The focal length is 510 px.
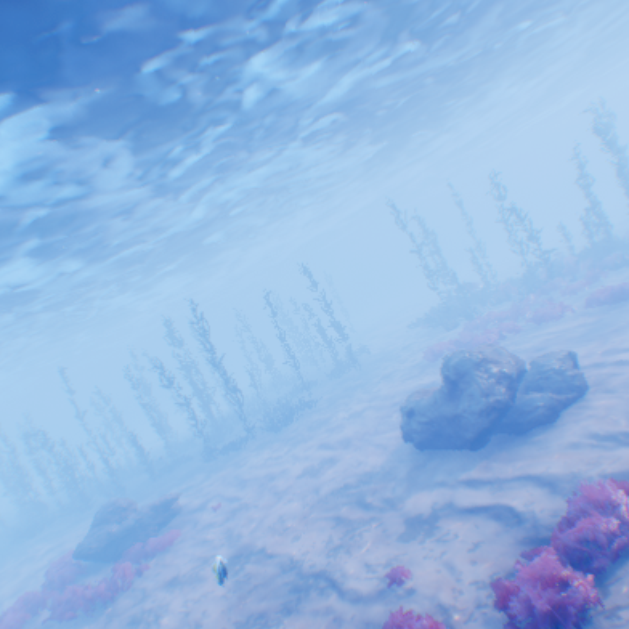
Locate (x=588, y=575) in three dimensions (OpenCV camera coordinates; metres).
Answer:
(3.74, 3.58, 6.89)

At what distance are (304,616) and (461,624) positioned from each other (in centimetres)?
341

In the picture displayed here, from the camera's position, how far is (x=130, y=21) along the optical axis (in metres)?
11.7

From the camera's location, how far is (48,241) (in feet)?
73.4

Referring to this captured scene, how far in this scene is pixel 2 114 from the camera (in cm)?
1252

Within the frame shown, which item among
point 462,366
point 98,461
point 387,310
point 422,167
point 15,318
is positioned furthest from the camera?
point 387,310

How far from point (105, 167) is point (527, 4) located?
62.9 ft

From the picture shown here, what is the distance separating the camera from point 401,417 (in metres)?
15.6

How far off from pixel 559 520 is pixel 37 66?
13.8 m

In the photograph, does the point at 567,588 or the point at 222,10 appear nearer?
the point at 567,588

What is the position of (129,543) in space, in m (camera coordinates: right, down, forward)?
(-6.89, 8.53, 18.57)

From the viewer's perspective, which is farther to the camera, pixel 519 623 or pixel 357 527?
pixel 357 527

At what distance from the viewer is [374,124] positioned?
29997 millimetres

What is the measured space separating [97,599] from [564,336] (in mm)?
18473

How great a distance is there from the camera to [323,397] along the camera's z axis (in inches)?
1165

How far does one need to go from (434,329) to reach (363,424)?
1500 cm

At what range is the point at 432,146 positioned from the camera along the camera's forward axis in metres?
47.0

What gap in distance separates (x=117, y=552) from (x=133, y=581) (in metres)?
3.41

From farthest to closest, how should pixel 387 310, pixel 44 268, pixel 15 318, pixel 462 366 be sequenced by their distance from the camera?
pixel 387 310 → pixel 15 318 → pixel 44 268 → pixel 462 366

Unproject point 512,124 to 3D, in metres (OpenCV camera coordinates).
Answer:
(21.98, -20.94, 58.50)

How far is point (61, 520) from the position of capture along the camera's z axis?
101 ft

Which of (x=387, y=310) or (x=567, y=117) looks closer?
(x=387, y=310)

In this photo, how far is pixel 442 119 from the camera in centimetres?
3771
